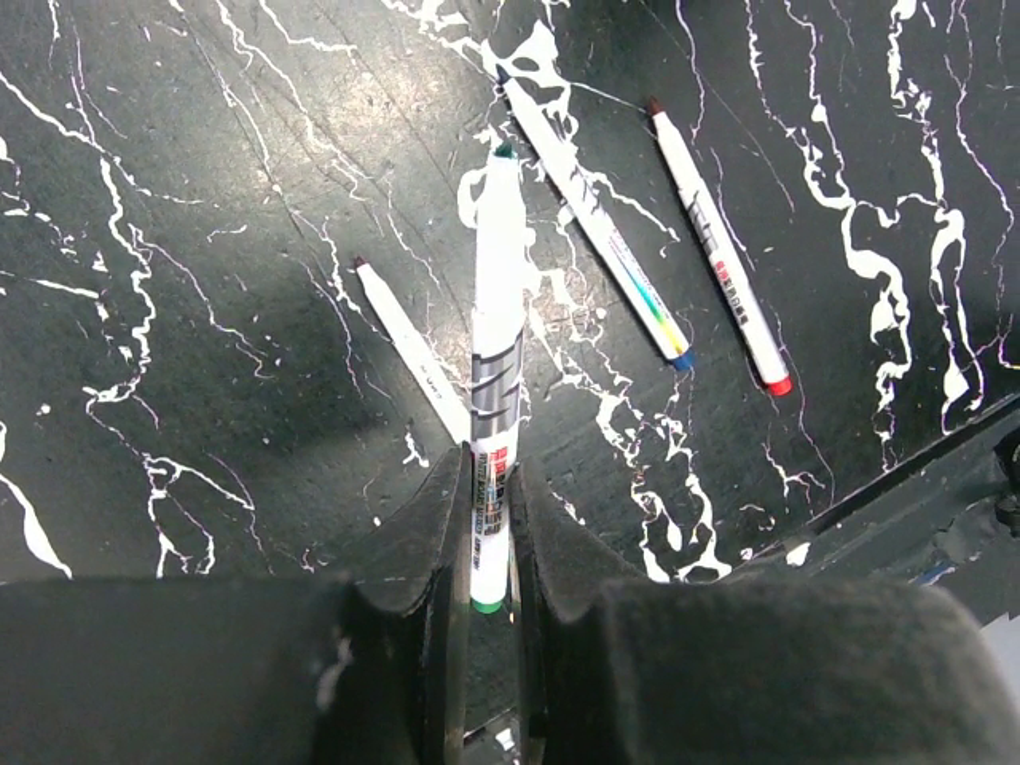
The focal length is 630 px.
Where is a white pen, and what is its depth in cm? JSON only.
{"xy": [695, 198], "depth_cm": 23.8}
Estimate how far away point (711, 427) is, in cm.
27.4
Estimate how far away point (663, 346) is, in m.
0.25
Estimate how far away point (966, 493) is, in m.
0.33
